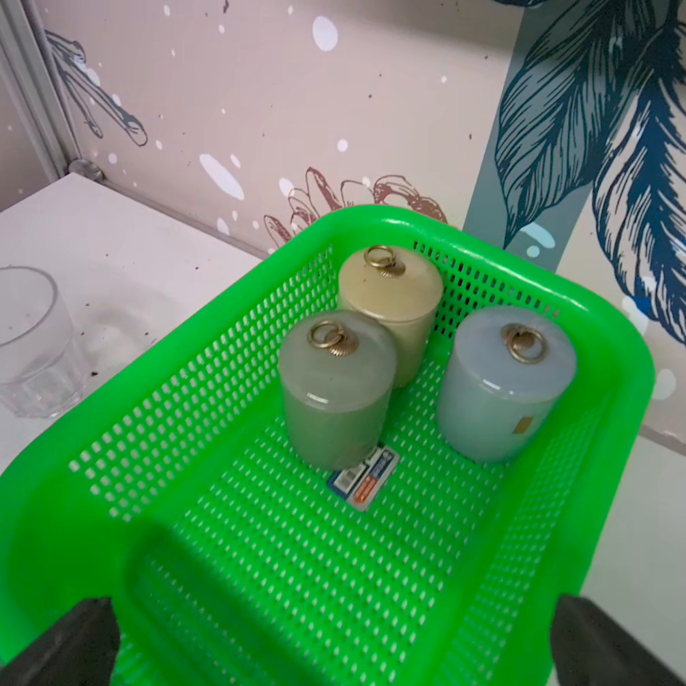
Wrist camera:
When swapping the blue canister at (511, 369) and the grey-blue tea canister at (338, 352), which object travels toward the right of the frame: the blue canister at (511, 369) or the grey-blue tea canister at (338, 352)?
The grey-blue tea canister.
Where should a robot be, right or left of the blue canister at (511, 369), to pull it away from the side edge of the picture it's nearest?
Left.
